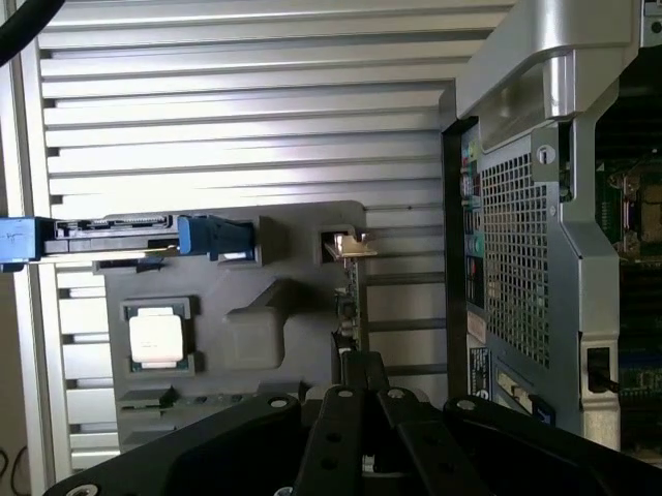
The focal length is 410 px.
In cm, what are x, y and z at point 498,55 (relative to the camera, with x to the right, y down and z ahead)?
(8.7, -10.2, 20.8)

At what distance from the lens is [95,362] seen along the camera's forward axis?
1.146 feet

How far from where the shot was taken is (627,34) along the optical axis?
0.544 ft

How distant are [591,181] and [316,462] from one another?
180 mm

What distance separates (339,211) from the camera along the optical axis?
1.108ft

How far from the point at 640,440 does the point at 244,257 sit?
0.350 metres

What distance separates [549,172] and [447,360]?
0.208 m

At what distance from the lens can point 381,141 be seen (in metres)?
0.340

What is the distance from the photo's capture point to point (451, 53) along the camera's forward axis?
332 millimetres

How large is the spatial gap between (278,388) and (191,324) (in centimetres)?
9.0

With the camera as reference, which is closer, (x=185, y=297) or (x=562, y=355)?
(x=562, y=355)

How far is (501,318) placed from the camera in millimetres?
260

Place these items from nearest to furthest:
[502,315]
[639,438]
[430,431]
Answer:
[430,431], [502,315], [639,438]

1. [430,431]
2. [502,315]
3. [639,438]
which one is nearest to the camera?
[430,431]

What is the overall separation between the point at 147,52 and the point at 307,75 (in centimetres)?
13.6

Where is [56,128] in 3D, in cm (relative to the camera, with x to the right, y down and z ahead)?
(-23.3, -10.6, 34.2)

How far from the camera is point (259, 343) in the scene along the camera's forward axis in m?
0.198

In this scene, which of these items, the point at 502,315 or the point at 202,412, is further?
the point at 202,412

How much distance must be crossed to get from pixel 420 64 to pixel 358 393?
0.994 feet

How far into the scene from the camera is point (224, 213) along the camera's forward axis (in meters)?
0.338

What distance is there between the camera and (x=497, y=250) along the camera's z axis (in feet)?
0.861

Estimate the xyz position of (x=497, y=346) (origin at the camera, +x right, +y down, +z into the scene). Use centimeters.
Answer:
(11.0, 6.2, 26.9)
